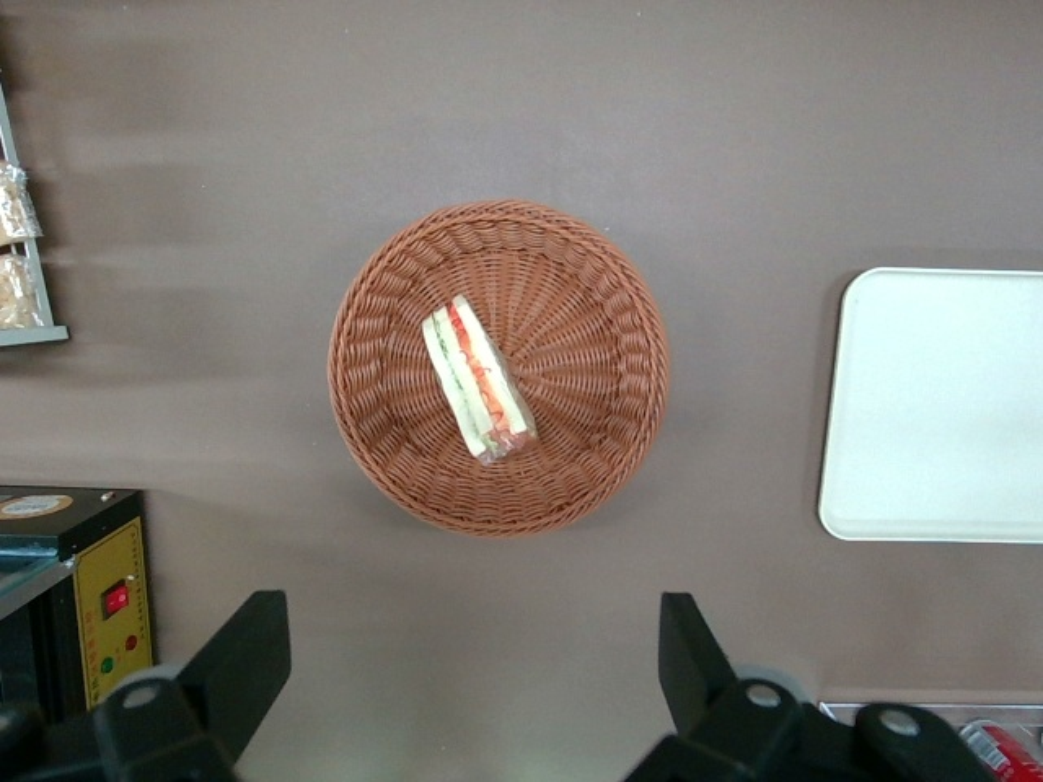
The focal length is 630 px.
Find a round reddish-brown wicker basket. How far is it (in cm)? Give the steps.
Location: (603, 328)
Endpoints: (328, 368), (667, 368)
Span in pixels = 667 − 328 = 339 px
Actual span ≈ 29.2 cm
Distance from the camera = focal length × actual span / span in pixels = 630 × 29.2 / 339 = 54.3 cm
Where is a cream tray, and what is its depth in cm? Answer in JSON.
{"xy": [946, 409], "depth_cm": 60.7}
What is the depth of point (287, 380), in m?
0.60
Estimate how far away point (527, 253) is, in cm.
56.6
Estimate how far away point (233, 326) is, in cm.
58.9
